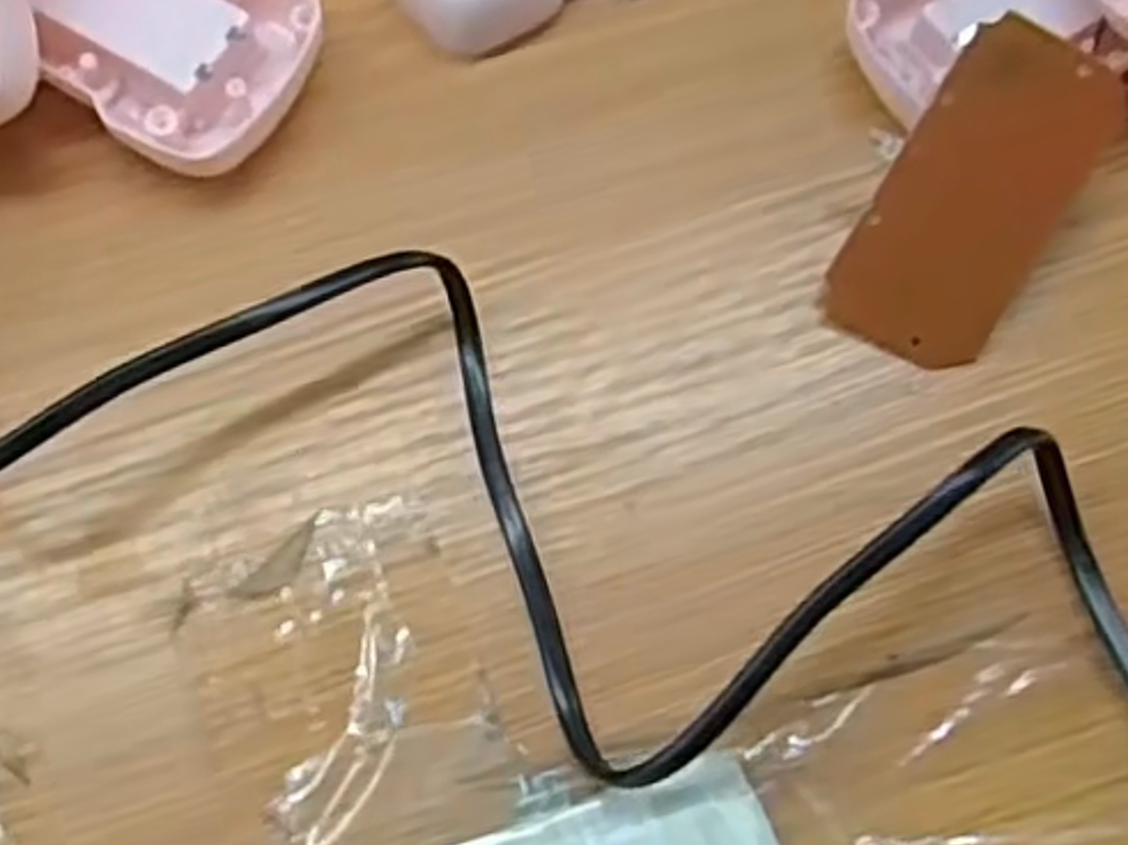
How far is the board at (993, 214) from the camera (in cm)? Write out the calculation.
Edge pixels: (1067, 41), (880, 350)
Actual span ≈ 8.0 cm
Apparent span = sqrt((1067 - 880)^2 + (350 - 41)^2) = 361 px
Focal length ≈ 1370 px
Depth = focal length * actual span / apparent span = 1370 * 8.0 / 361 = 30.4 cm
